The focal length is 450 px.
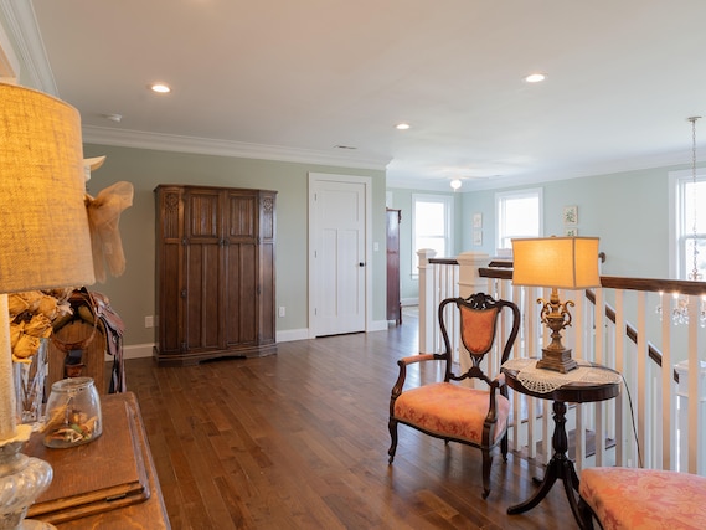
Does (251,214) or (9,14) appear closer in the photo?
(9,14)

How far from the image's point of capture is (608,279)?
2.21m

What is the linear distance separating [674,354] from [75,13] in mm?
7418

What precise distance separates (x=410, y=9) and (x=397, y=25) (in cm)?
18

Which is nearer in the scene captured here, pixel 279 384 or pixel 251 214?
pixel 279 384

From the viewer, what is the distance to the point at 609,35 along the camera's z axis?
2.74 meters

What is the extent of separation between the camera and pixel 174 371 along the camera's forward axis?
14.8 ft

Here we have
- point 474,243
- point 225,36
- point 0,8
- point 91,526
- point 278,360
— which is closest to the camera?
point 91,526

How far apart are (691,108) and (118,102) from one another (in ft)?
17.2

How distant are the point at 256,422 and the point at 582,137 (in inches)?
189

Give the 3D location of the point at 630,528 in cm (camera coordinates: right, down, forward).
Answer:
(86, 81, 139)

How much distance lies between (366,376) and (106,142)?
12.4 feet

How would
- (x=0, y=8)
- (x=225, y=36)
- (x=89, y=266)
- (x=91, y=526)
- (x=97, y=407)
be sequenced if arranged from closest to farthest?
(x=89, y=266) → (x=91, y=526) → (x=97, y=407) → (x=0, y=8) → (x=225, y=36)

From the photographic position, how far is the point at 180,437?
2972 mm

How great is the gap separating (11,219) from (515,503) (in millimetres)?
2415

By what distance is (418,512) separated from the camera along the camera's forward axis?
2147 mm

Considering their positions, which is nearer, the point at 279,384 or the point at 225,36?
the point at 225,36

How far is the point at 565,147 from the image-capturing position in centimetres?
587

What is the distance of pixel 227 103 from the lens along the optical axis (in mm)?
4004

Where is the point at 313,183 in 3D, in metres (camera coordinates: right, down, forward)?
(-0.54, -1.11, 6.08)

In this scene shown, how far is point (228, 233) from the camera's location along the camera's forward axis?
4.97 m

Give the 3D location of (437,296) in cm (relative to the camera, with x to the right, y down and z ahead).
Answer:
(85, 31, 454)

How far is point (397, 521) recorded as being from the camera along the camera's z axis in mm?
2062
